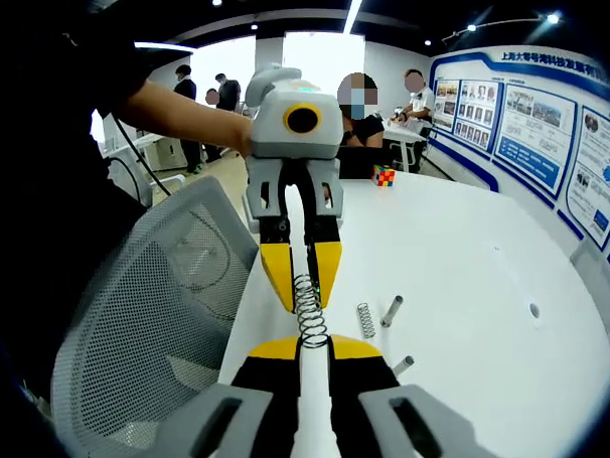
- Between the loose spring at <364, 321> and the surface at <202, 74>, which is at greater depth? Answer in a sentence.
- The surface at <202, 74>, it's more distant.
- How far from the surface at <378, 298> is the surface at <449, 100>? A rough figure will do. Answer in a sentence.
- It's about 4.2 m.
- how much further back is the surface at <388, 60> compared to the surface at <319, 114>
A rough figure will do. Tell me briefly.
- Something like 3.1 m.
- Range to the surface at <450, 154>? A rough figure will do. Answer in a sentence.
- That's 2.9 m.
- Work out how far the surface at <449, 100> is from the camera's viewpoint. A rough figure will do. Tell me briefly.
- 2.6 m, roughly.
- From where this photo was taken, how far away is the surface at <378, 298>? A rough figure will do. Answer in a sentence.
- It's about 0.3 m away.
